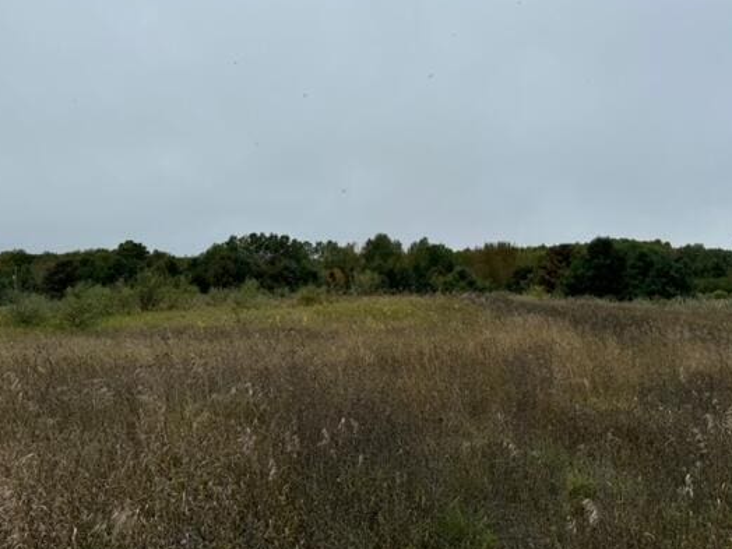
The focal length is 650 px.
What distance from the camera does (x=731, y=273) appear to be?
189 feet

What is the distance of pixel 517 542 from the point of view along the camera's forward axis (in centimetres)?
304

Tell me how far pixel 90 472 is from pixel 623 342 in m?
7.37

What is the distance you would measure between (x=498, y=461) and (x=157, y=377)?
11.5ft

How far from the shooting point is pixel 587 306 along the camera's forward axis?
18.3 meters

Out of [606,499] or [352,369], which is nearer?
[606,499]

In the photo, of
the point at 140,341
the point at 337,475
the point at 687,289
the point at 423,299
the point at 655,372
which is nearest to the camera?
the point at 337,475

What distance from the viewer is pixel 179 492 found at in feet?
11.1

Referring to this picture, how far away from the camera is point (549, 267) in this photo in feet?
200

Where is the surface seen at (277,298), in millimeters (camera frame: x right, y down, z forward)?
(-3540, 950, 26444)

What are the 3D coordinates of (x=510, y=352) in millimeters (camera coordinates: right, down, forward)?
(1791, 968, 8061)

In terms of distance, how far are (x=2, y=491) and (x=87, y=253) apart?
198ft

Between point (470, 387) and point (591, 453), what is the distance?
189 cm

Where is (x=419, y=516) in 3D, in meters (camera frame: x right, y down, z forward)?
(0.26, 1.17, 3.21)

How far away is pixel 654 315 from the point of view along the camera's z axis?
14.7 meters

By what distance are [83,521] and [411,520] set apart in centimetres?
148

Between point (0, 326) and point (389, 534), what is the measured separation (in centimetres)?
2142

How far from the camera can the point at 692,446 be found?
14.1ft

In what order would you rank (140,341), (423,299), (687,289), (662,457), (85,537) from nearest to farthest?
(85,537) → (662,457) → (140,341) → (423,299) → (687,289)

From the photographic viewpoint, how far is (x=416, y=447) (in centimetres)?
416

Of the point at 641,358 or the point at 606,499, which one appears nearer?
the point at 606,499

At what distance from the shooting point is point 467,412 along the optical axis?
5.45 m

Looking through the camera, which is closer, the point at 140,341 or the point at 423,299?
the point at 140,341
